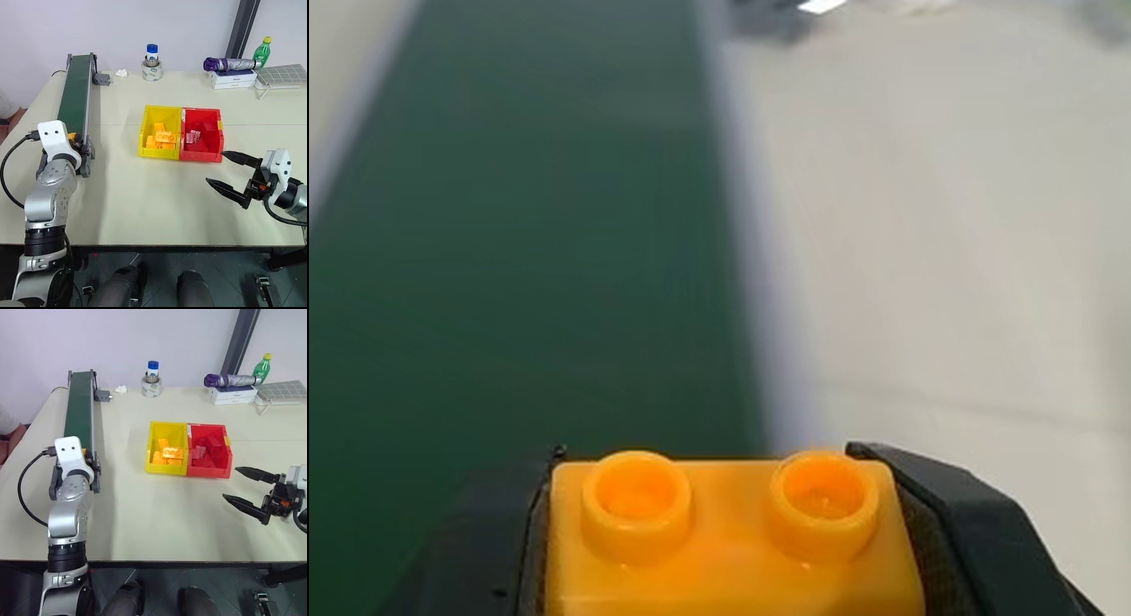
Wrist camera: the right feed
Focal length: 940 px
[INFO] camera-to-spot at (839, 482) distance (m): 0.077
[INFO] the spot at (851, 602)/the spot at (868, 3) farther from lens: spot at (868, 3)
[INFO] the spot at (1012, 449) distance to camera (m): 0.243
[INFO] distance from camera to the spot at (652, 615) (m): 0.067
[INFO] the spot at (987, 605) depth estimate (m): 0.063
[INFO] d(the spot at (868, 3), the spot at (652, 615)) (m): 0.503
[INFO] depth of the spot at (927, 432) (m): 0.244
